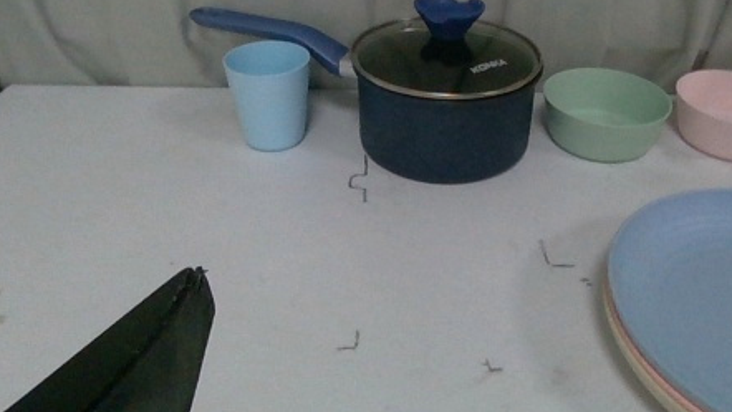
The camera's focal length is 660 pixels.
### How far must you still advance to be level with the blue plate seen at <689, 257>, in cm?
about 28.9 cm

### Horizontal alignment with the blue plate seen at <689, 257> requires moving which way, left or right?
right

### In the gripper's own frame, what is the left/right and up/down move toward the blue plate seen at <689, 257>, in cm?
right 19.5 cm; down 24.4 cm

